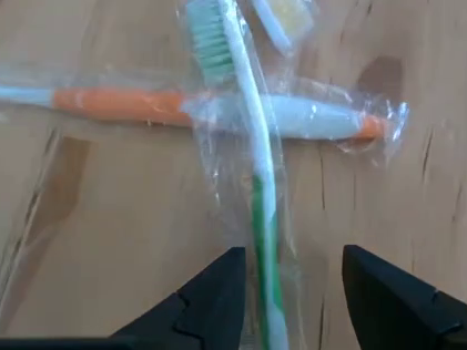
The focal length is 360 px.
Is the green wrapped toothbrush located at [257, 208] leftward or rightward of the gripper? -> left
